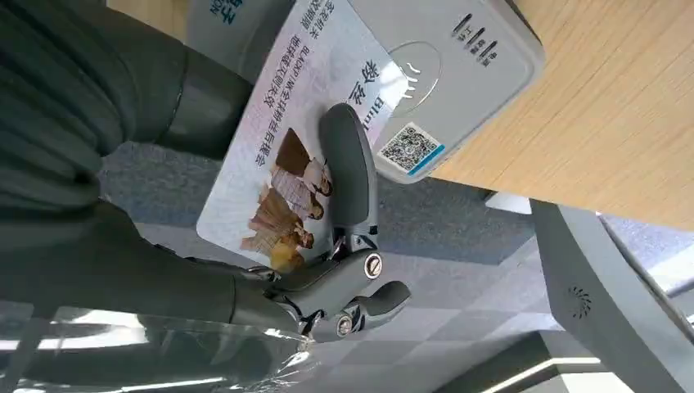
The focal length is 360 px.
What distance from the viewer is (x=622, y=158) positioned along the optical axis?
23.4 cm

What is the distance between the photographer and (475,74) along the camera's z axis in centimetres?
13.8

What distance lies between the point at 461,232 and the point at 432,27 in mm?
1539

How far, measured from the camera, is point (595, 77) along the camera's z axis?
184 millimetres

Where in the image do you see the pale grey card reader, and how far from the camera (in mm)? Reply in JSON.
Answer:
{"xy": [443, 66], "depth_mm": 134}

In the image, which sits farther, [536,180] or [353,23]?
[536,180]

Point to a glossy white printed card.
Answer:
(279, 156)

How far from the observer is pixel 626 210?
281 mm

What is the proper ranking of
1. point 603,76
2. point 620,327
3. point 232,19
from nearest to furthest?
point 232,19
point 603,76
point 620,327

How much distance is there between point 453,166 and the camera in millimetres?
216

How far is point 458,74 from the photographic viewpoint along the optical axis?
13.8cm

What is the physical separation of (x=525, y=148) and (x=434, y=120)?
9.3cm

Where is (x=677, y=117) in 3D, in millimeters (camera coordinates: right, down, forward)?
(201, -50, 214)

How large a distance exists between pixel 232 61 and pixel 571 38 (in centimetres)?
15.5

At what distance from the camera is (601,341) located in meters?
1.033

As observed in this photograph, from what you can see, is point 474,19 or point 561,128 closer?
point 474,19

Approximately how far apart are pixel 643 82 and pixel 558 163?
0.060m

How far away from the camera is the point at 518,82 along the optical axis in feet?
0.467

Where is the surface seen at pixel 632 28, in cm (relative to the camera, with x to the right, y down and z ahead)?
(13.6, -8.2, 16.7)
